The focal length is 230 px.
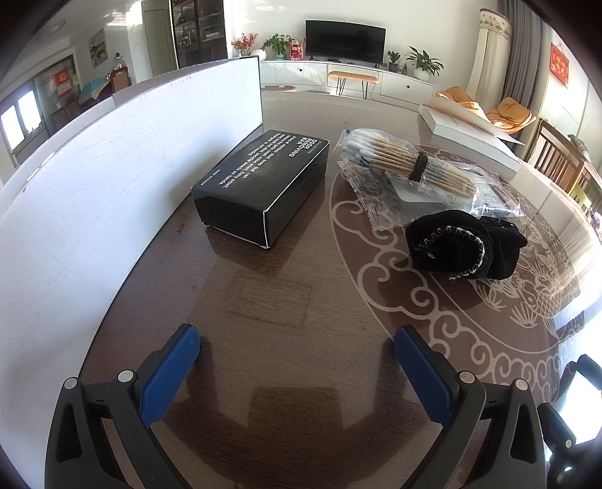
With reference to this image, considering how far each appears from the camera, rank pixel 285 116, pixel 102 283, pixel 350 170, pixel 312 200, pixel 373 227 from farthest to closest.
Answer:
pixel 285 116 > pixel 350 170 > pixel 312 200 > pixel 373 227 > pixel 102 283

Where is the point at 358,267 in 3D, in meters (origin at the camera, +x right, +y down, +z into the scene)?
(0.040, 0.004, 0.144)

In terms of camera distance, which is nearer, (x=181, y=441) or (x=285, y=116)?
(x=181, y=441)

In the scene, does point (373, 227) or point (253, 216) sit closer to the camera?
point (253, 216)

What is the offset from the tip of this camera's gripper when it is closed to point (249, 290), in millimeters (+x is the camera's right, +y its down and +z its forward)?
(-27, -18, 4)

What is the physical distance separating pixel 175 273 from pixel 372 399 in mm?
141

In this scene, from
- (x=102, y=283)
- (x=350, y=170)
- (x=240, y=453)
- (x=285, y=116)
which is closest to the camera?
(x=240, y=453)

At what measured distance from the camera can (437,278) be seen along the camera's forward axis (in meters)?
0.138

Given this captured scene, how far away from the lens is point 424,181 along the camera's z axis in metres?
0.165

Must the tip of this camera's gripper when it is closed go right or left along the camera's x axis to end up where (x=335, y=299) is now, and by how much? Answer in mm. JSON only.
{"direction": "right", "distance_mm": 23}

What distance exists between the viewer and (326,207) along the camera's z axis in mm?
176

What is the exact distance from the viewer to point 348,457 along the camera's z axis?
80mm

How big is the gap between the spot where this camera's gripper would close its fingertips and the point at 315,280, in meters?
0.028

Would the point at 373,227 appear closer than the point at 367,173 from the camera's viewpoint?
Yes

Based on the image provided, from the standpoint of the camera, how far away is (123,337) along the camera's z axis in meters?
0.113

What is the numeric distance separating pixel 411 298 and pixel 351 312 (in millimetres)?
41

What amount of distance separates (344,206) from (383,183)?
1.70 inches

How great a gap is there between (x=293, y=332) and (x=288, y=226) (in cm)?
7.7

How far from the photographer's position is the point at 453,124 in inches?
11.31

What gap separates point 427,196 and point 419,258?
7.8 cm

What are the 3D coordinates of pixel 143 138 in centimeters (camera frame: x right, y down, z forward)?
(-10.2, -8.3, 11.6)

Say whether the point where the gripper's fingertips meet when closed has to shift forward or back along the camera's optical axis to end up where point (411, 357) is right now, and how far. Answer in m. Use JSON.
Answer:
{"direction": "back", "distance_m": 0.041}

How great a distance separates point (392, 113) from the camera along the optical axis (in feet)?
1.121

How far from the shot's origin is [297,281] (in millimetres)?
139

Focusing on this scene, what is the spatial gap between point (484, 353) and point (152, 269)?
233mm

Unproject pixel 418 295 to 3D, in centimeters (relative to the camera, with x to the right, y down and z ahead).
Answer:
(7.8, 2.1, 13.1)

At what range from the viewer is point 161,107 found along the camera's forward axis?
0.389ft
